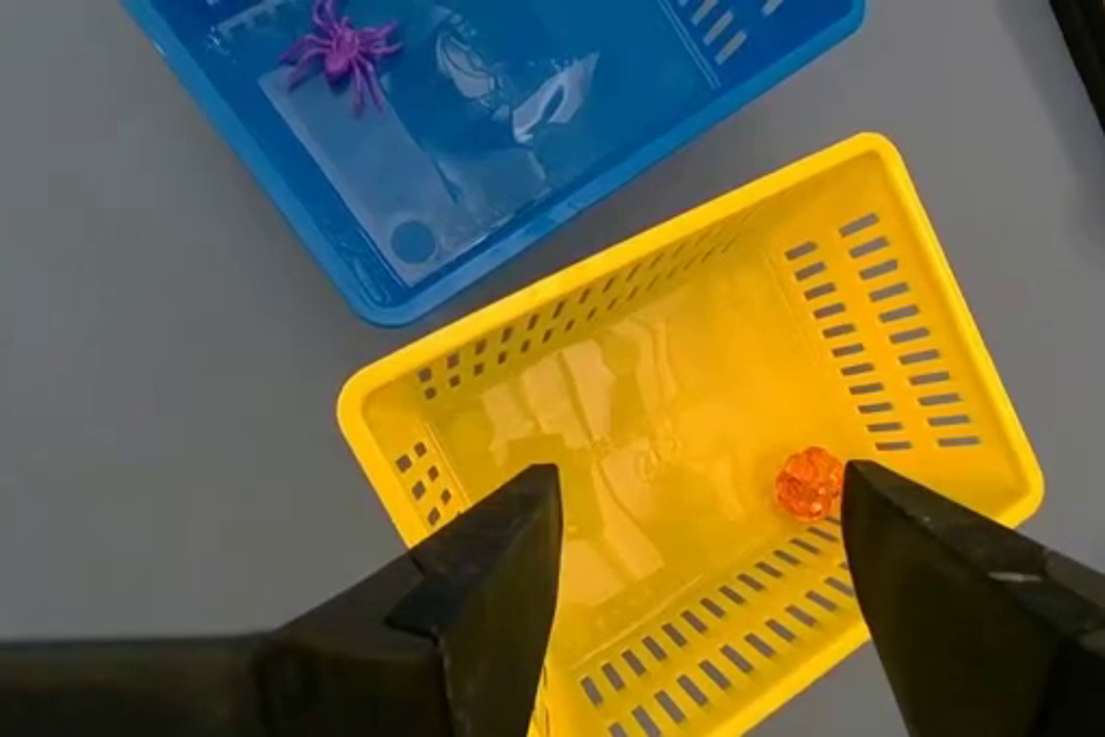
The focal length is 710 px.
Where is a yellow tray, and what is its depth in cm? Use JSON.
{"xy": [759, 334], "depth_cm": 23.1}
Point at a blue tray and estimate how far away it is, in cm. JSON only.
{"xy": [547, 89], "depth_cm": 21.4}
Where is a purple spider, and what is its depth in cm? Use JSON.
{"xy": [349, 46], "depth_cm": 19.6}
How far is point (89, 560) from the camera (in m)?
0.175
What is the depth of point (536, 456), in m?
0.208
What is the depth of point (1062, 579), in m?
0.068
